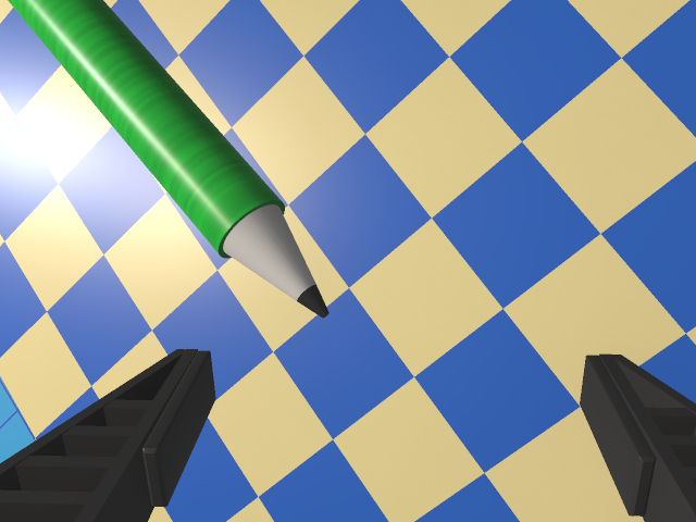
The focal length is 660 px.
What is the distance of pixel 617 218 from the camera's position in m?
0.114

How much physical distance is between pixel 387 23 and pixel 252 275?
59mm

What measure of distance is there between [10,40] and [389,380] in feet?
0.419

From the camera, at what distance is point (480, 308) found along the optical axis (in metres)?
0.123

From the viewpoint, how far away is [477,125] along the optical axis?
4.86 inches

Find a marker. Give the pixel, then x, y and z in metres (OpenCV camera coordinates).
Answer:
(174, 141), at (-0.034, -0.023, 0.130)

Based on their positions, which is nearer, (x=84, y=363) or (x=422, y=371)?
(x=422, y=371)

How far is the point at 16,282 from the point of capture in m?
0.166

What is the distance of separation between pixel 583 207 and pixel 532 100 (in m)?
0.022

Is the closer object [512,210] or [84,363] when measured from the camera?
[512,210]

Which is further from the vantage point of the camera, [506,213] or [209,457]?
[209,457]

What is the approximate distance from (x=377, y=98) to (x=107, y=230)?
0.072 m

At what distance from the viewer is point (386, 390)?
13.0cm

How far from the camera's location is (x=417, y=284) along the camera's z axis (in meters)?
0.128

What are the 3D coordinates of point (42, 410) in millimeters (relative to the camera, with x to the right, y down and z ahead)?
(-74, 36, 163)

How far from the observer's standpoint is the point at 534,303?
4.70 inches

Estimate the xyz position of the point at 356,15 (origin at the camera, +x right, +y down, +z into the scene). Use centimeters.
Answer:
(0.2, -5.0, 13.3)

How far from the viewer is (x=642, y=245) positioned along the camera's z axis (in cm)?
11.3
